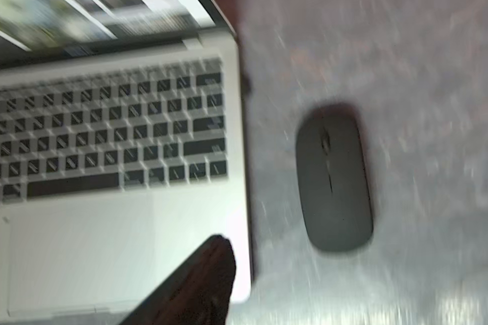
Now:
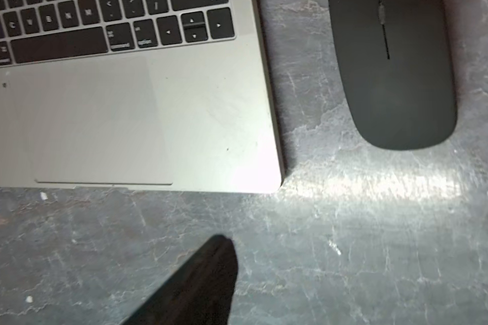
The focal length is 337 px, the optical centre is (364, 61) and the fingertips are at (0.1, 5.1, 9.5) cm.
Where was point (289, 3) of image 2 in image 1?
[267, 154]
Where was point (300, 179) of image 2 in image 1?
[264, 286]
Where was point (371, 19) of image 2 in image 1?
[321, 166]
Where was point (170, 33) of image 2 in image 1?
[178, 177]
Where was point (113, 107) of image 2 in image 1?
[114, 235]
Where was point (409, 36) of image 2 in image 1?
[343, 176]
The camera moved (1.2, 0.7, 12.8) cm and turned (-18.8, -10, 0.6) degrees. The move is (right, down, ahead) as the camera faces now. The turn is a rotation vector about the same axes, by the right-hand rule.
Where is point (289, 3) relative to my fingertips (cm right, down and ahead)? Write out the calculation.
Same point in image 1: (267, 154)
Lens distortion: small
Without the rotation = (267, 154) rotated by (18.8, 10, -0.6) degrees = (331, 40)
Shift in x = 331 − 289 = 42 px
Pixels from centre = 331 − 364 = -33 px
Depth = (focal length × move right − pixels from centre × move ahead) / shift = (337 × 1.2 − (-33) × 12.8) / 42 = (404.4 − (-422.4)) / 42 = 826.8 / 42 = 19.7 cm
Right of the camera ≈ -4.4 cm
Down from the camera ≈ -3.1 cm
From the fingertips = (right, down, depth) − fingertips = (-4.4, -3.1, 19.7) − (0.1, 5.1, 9.5) = (-4.5, -8.2, 10.2) cm
Would the fingertips close on that exact spot? no
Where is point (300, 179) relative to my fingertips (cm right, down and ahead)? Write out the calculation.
Same point in image 1: (264, 286)
Lens distortion: small
Without the rotation = (264, 286) rotated by (18.8, 10, -0.6) degrees = (336, 147)
Shift in x = 336 − 300 = 36 px
Pixels from centre = 336 − 364 = -28 px
Depth = (focal length × move right − pixels from centre × move ahead) / shift = (337 × 1.2 − (-28) × 12.8) / 36 = (404.4 − (-358.4)) / 36 = 762.8 / 36 = 21.2 cm
Right of the camera ≈ -4.0 cm
Down from the camera ≈ 6.9 cm
From the fingertips = (right, down, depth) − fingertips = (-4.0, 6.9, 21.2) − (0.1, 5.1, 9.5) = (-4.1, 1.8, 11.7) cm
Would the fingertips close on that exact spot? no
